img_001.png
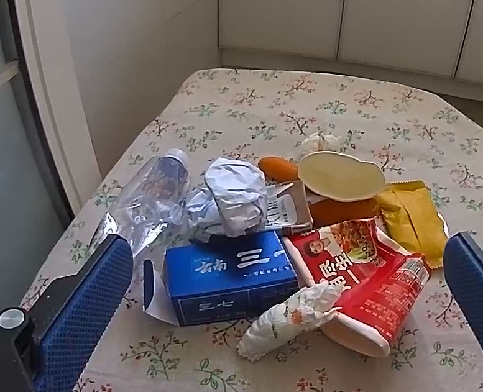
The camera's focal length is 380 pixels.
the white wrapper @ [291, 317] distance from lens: 28.3cm
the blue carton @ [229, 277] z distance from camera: 31.7cm
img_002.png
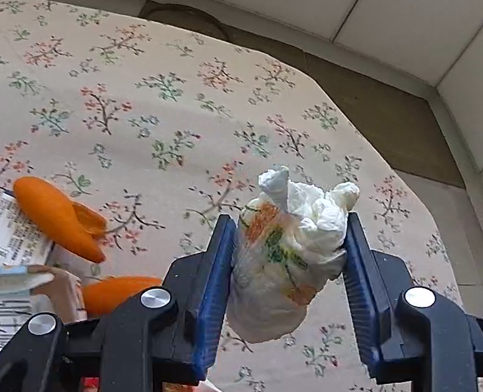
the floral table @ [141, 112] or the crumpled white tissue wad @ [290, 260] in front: The crumpled white tissue wad
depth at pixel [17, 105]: 30.7cm
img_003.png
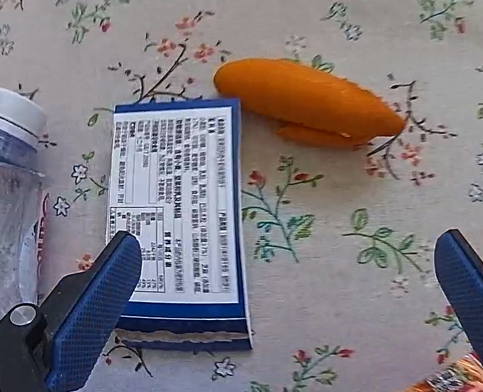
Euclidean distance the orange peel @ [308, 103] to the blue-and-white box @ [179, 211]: 6.8cm
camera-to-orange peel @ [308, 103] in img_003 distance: 15.1cm
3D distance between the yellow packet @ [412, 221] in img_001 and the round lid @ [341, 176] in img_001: 9.7cm
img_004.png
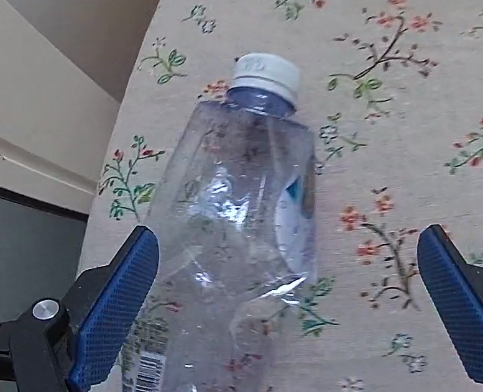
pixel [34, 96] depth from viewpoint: 17.3cm
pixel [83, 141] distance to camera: 21.9cm
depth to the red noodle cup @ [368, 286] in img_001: 30.5cm
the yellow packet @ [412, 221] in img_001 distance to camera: 38.3cm
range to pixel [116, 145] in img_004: 21.2cm
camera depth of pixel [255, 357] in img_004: 17.6cm
